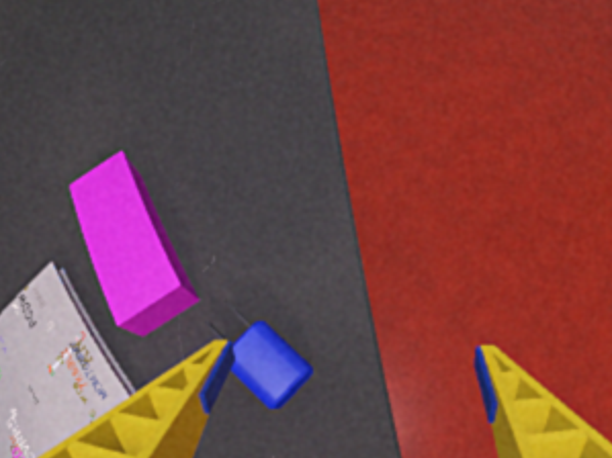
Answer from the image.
i need the depth for the block at (129,248)
Measure in mm.
Answer: 189
i need the depth for the plug at (267,362)
Measure in mm.
Answer: 168
i need the depth for the book at (5,428)
Measure in mm.
Answer: 174
